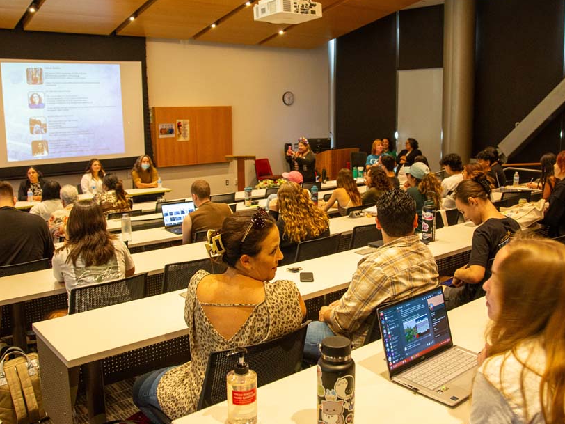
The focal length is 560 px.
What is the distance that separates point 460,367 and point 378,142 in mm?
8597

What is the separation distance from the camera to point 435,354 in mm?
2228

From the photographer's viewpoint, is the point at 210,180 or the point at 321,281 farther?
the point at 210,180

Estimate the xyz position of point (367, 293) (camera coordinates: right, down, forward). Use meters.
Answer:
(0.37, 0.36, 2.46)

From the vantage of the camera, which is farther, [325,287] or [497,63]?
[497,63]

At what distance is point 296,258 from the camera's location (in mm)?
4180

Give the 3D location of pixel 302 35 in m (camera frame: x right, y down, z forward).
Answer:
(0.43, -3.79, 11.94)

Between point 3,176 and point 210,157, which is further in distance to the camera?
point 210,157

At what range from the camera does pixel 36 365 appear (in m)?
3.41

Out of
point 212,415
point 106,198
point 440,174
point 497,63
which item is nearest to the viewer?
point 212,415

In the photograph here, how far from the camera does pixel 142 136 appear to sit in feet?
35.5

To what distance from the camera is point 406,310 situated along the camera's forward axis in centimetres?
209

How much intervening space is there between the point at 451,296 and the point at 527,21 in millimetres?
9081

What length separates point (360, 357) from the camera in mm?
2280

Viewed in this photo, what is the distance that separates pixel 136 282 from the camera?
3.41 meters

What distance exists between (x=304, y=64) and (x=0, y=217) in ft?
33.0

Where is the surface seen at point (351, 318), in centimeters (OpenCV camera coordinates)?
(31, 48, 252)

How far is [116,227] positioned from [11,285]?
1.94 metres

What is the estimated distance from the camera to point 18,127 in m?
9.47

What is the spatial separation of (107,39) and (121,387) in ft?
25.7

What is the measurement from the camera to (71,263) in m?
3.50

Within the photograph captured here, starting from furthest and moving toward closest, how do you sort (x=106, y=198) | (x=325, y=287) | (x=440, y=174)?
(x=440, y=174) → (x=106, y=198) → (x=325, y=287)

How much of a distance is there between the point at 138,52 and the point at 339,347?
32.5 feet
